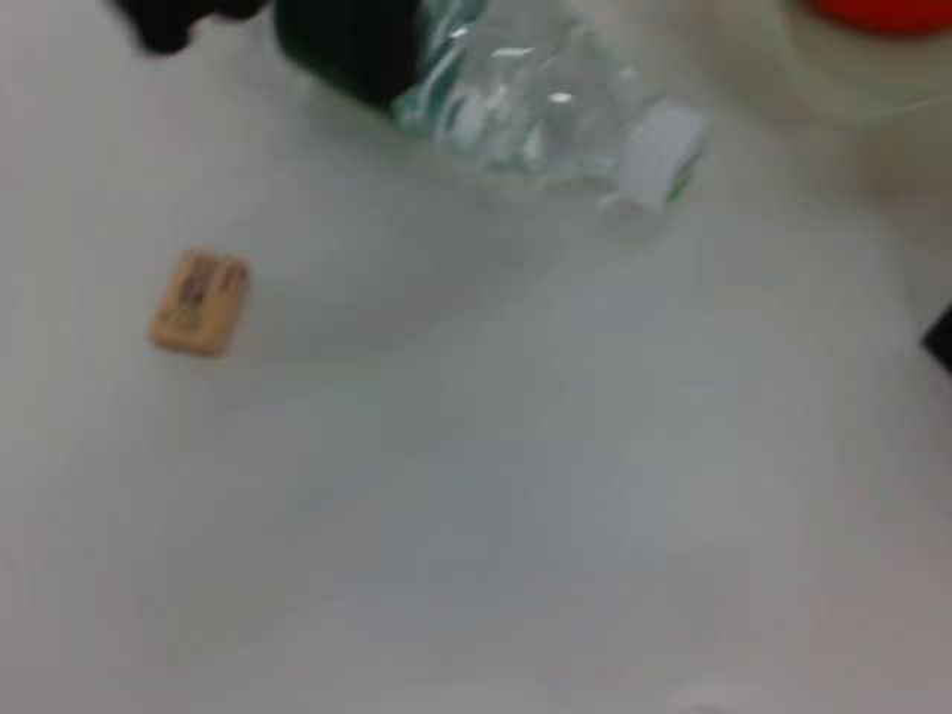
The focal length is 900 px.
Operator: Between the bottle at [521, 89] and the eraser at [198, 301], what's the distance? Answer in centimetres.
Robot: Just about 12.5 cm.
